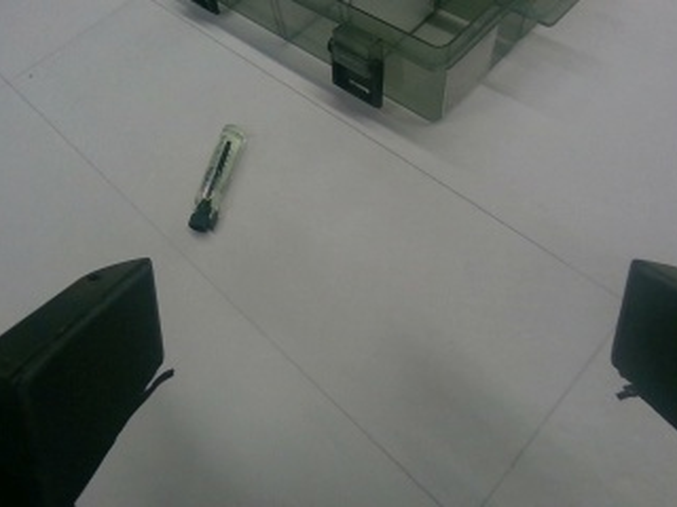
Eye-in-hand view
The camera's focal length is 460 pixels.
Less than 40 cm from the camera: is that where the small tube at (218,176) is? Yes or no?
Yes.

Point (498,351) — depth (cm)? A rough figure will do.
The depth is 16 cm.

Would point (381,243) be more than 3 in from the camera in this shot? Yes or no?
Yes.

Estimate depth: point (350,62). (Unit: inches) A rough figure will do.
The camera is 8 in from point (350,62).

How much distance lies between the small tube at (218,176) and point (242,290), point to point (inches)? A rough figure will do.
2 in

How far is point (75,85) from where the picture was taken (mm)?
Depth: 244 mm.

